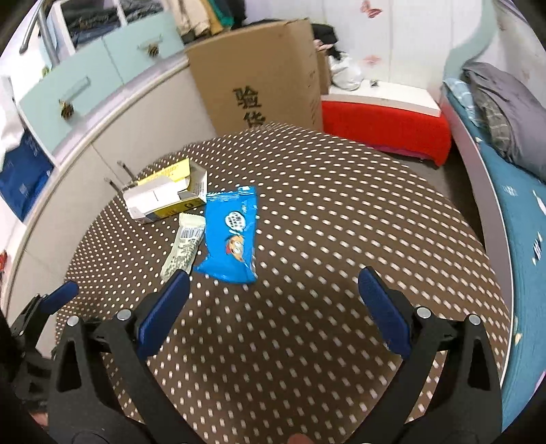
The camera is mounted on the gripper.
How far into the scene is the brown dotted round table near (341, 222), counting from the camera, in centimeters?
Answer: Approx. 17.6 cm.
What is the depth value of the blue snack wrapper near (232, 236), in centimeters?
Answer: Approx. 18.0 cm.
How far away does the tall cardboard box near (259, 72) sit from the point where this was shot, in centimeters?
Answer: Approx. 63.1 cm.
dist the tall cardboard box near (259, 72) to the brown dotted round table near (341, 222), in centimeters?
Answer: Approx. 68.7 cm.
depth from camera for the small pale wrapper near (184, 244)
Answer in centimeters.
Answer: Approx. 18.3 cm.
